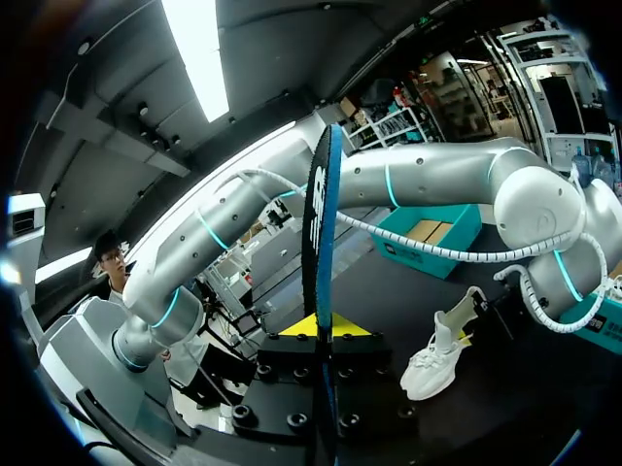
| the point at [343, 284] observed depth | 0.89 m |
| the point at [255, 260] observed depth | 2.22 m |
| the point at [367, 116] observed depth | 3.56 m |
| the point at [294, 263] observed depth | 1.47 m |
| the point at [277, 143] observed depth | 4.59 m |
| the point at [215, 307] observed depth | 2.07 m |
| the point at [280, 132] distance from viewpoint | 4.48 m |
